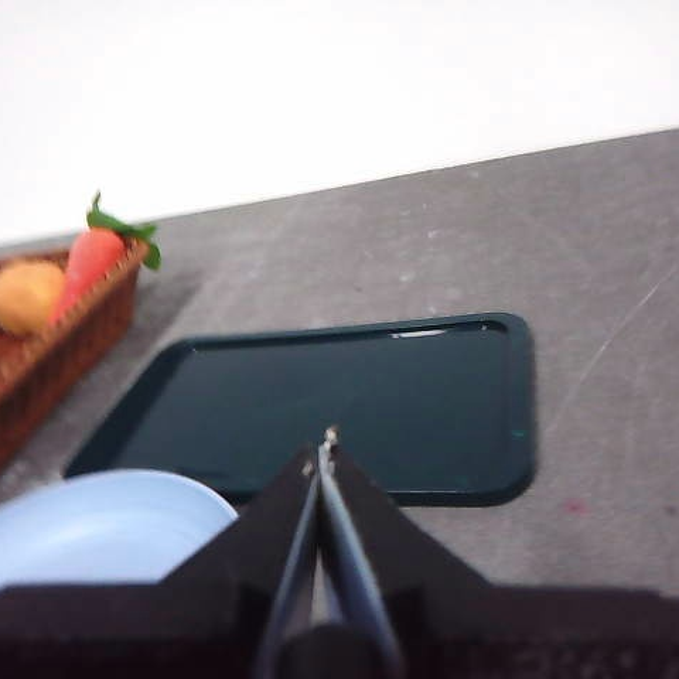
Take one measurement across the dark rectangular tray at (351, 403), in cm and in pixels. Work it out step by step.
Actual span ≈ 27.1 cm
Opposite edges: (103, 420), (535, 408)
Span in the image = √((535 − 103)² + (420 − 408)²) = 432 px
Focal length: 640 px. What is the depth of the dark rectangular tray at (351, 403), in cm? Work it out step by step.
Depth = focal length × actual span ÷ span in the image = 640 × 27.1 ÷ 432 = 40.1 cm
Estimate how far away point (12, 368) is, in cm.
39.2
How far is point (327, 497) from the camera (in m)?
0.111
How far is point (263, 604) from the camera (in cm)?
7.2
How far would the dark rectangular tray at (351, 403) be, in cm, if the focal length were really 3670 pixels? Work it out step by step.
Depth = focal length × actual span ÷ span in the image = 3670 × 27.1 ÷ 432 = 230.2 cm
